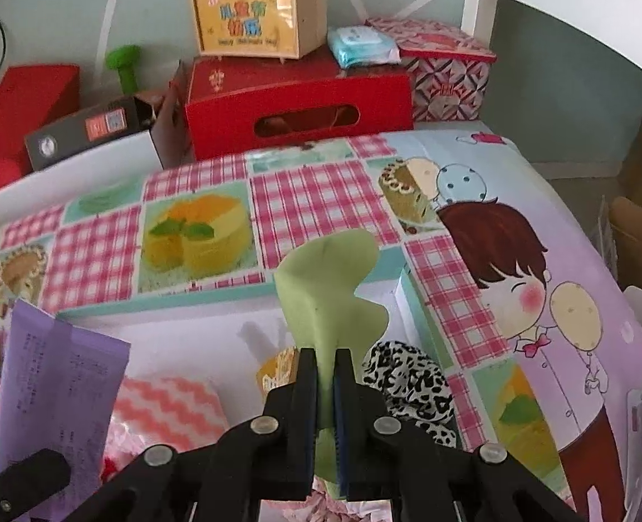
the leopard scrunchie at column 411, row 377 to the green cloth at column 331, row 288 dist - 87 mm.
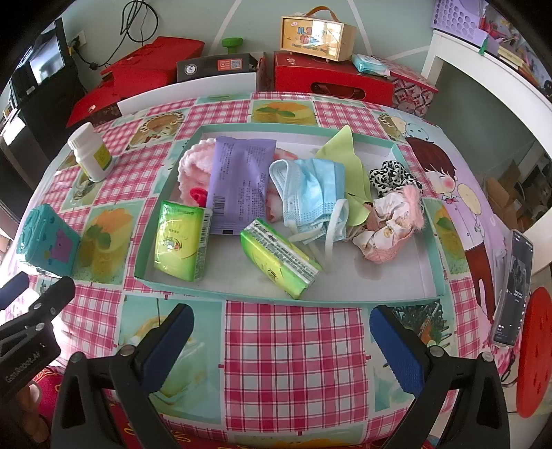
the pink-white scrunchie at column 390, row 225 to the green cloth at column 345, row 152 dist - 134 mm.
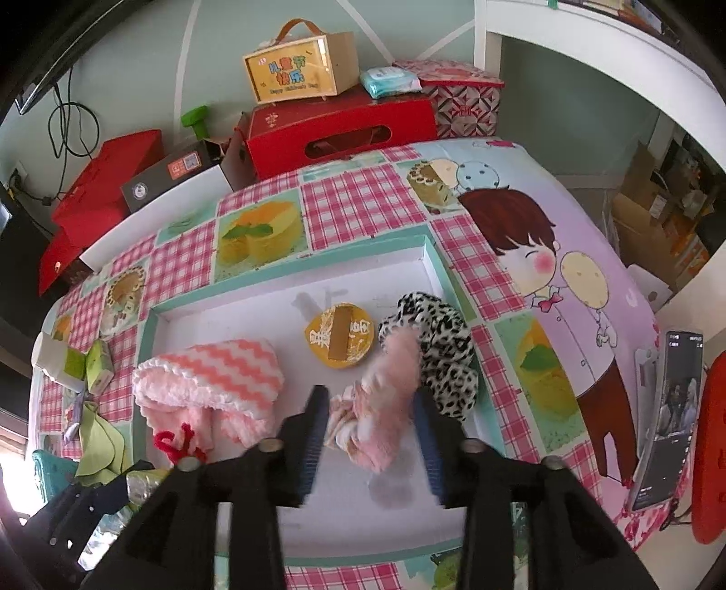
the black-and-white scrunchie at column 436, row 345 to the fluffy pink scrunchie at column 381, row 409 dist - 57 mm.
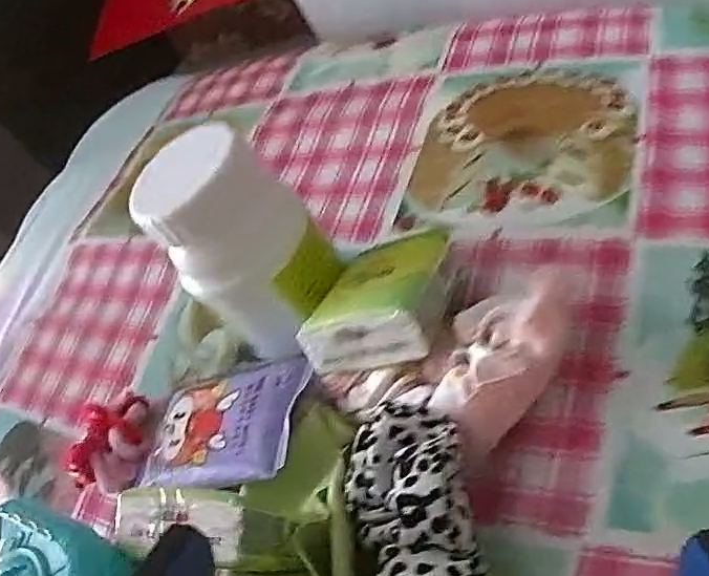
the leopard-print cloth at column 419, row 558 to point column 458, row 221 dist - 169 mm.
